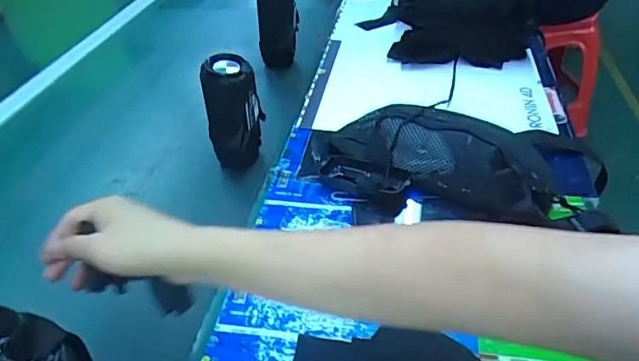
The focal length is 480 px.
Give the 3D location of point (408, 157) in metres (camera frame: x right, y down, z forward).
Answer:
(0.106, -0.027, 0.575)

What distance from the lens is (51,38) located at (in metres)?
1.584

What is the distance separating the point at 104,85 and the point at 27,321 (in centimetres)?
67.2

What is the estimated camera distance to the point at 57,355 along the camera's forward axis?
30.8 cm

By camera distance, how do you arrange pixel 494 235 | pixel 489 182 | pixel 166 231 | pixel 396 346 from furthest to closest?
pixel 489 182 → pixel 396 346 → pixel 166 231 → pixel 494 235

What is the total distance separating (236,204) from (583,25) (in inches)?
53.27

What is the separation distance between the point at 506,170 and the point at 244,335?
0.318m

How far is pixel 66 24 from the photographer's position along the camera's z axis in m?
1.598

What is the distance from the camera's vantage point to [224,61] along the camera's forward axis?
1.893 feet

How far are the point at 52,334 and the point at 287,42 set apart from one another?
2.071ft

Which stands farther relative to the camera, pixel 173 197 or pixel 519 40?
pixel 519 40

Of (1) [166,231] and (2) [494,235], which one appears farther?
(1) [166,231]

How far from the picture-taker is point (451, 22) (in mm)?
784

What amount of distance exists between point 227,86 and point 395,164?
8.64 inches

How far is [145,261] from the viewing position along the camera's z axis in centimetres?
35.6

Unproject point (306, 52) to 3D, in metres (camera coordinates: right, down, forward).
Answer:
(-0.024, -0.230, 0.870)

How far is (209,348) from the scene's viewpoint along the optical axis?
44.3cm

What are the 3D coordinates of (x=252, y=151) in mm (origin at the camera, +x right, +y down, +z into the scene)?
(-88, -38, 639)

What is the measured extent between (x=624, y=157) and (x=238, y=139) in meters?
1.544

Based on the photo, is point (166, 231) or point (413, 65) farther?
point (413, 65)

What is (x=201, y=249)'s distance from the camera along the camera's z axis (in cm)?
34.8

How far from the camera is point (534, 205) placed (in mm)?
512

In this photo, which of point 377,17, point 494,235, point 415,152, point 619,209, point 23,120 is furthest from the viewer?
point 619,209
